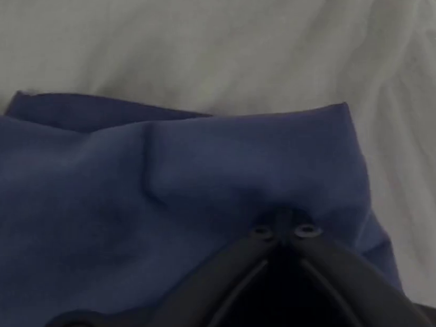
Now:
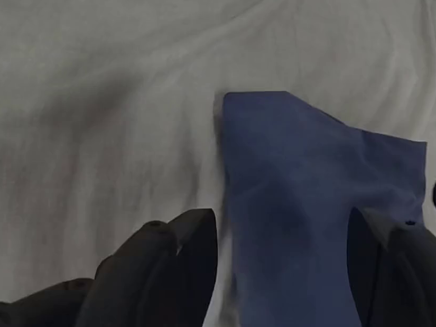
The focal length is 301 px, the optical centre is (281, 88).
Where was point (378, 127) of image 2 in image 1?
[299, 69]
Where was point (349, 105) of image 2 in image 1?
[222, 48]
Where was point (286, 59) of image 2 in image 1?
[80, 7]
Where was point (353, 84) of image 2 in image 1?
[238, 5]
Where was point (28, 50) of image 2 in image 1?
out of view
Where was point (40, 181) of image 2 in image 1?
out of view
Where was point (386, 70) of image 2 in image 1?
out of view
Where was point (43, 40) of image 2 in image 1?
out of view
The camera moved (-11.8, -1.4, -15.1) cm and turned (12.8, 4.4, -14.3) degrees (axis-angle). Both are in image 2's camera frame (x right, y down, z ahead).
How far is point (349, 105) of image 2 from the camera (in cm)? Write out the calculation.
Match in image 1: (222, 48)
Lens distortion: small
Without the rotation = (222, 48) rotated by (-12.8, -4.4, 14.3) degrees = (202, 98)
Parallax in x = 202 - 349 = -147 px
Pixels from centre = 202 - 281 = -79 px
Depth = (focal length · move right - pixels from centre · move ahead) / parallax = (301 · (-11.8) - (-79) · (-15.1)) / (-147) = (-3551.8 - 1192.9) / (-147) = -4744.7 / (-147) = 32.3 cm
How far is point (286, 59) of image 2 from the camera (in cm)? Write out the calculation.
Match in image 1: (80, 7)
Lens distortion: too large to triangulate
Depth by eye ≈ 29.4 cm
